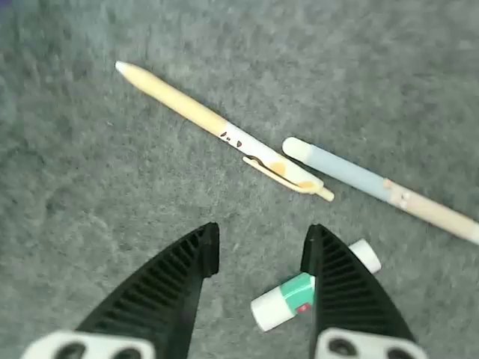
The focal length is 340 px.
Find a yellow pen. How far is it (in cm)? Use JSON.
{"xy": [218, 127], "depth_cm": 19.2}
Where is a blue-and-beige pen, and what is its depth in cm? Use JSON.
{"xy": [374, 183], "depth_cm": 20.1}
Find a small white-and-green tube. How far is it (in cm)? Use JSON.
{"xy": [296, 295], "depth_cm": 20.3}
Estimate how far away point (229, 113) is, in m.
0.200
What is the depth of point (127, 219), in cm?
20.5
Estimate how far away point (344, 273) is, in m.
0.103
